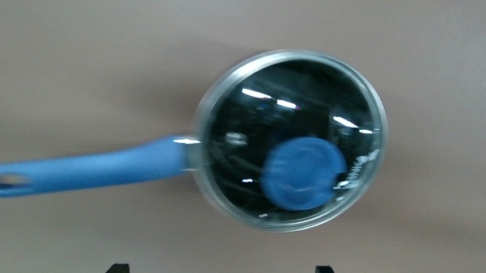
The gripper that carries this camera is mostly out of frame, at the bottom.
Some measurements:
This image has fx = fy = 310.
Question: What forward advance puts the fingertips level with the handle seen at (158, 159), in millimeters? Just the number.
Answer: 109

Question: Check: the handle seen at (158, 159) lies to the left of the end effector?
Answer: yes

